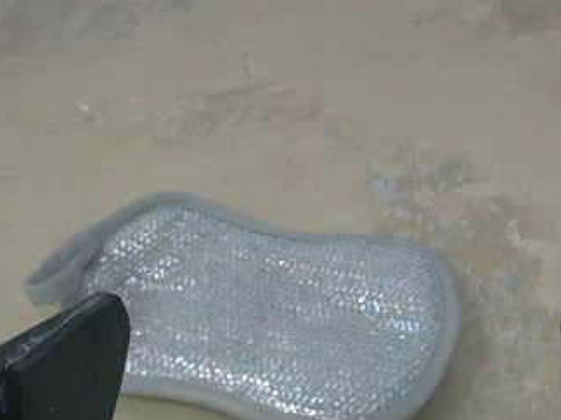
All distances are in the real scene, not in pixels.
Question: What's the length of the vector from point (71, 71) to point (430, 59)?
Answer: 19.9 cm

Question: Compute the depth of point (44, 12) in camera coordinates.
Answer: 48.2 cm

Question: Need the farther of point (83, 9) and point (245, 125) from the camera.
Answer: point (83, 9)

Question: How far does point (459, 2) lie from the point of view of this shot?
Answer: 43.3 cm

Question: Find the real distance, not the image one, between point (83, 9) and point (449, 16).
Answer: 22.4 cm

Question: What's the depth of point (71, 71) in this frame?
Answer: 43.3 cm

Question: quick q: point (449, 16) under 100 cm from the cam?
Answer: yes

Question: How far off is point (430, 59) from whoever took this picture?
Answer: 39.9 cm

